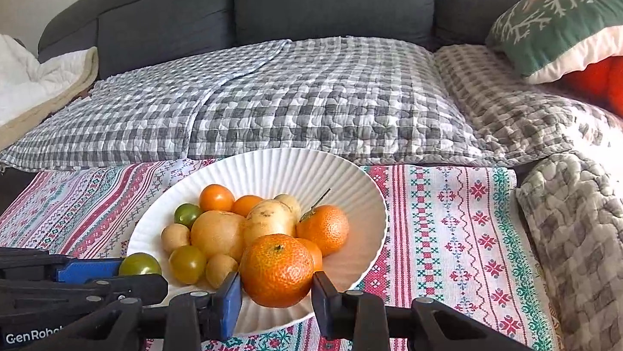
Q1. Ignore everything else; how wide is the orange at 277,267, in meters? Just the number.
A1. 0.03

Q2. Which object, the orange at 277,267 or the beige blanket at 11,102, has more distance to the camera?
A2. beige blanket

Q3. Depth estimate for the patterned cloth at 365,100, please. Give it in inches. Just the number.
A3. 14

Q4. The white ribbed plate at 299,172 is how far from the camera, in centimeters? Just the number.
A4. 31

